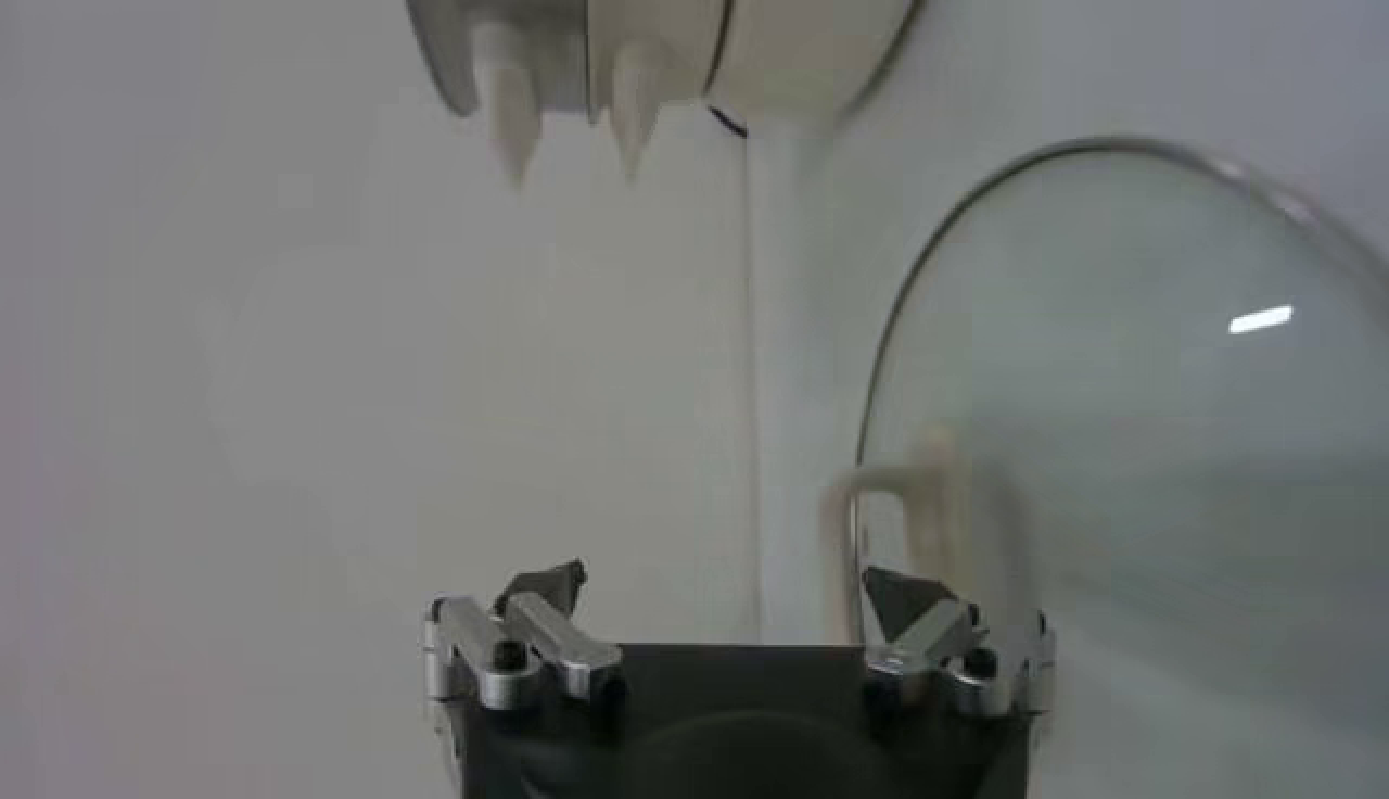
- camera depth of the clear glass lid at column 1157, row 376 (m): 0.19
